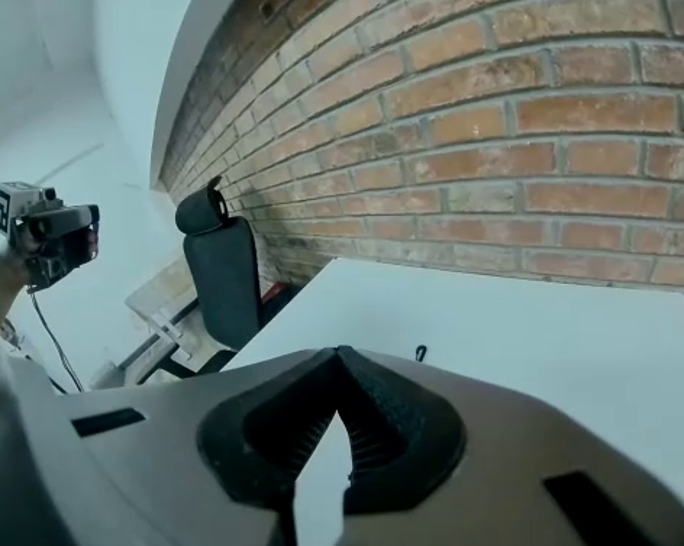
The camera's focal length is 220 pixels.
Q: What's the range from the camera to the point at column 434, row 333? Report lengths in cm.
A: Roughly 35 cm from the viewpoint.
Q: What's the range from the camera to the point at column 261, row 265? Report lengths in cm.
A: Roughly 116 cm from the viewpoint.
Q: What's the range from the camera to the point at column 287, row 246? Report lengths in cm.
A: Roughly 82 cm from the viewpoint.
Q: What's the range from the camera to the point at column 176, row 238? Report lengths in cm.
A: Roughly 203 cm from the viewpoint.
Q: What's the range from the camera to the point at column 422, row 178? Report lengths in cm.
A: Roughly 34 cm from the viewpoint.
